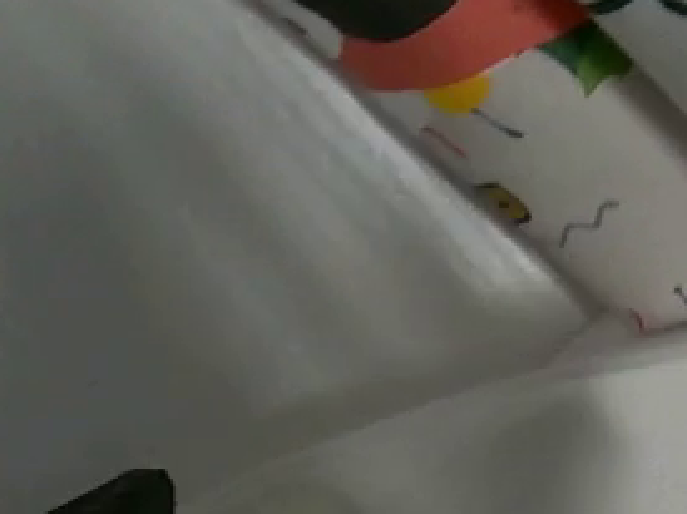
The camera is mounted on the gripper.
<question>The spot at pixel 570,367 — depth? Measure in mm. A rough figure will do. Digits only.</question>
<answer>176</answer>
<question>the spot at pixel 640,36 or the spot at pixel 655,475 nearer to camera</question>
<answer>spot at pixel 640,36</answer>
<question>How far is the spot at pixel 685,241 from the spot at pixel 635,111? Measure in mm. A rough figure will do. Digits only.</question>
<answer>23</answer>
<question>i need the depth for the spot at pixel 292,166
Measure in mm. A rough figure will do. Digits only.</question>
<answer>167</answer>
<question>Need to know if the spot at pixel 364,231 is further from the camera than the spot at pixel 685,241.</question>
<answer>yes</answer>
